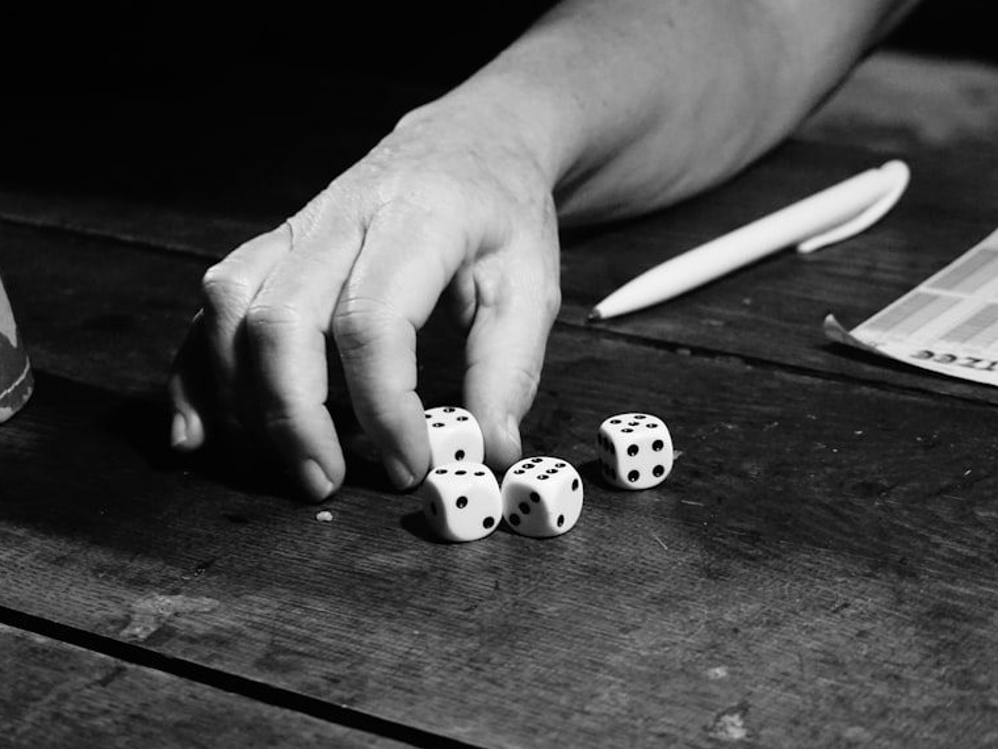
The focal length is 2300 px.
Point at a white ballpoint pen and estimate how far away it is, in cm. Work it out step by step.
Pixel: (766, 239)
Opposite edges: (587, 316), (908, 179)
Size in the image = √((908 - 587)² + (316 - 179)²) = 349 px
Real size ≈ 9.3 cm
Distance from the camera = focal length × real size / size in the image = 2300 × 9.3 / 349 = 61.3 cm
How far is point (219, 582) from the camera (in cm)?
46.7
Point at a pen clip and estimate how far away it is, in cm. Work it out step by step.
Pixel: (866, 214)
Opposite edges: (801, 252), (909, 172)
Size in the image = √((909 - 801)² + (252 - 172)²) = 134 px
Real size ≈ 3.7 cm
Distance from the camera = focal length × real size / size in the image = 2300 × 3.7 / 134 = 63.5 cm
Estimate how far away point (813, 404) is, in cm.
53.1
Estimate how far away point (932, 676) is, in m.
0.429
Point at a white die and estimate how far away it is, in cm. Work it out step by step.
Pixel: (541, 496)
Opposite edges: (504, 515), (581, 476)
Size in the image = √((581 - 504)² + (515 - 476)²) = 86 px
Real size ≈ 1.8 cm
Distance from the camera = focal length × real size / size in the image = 2300 × 1.8 / 86 = 48.1 cm
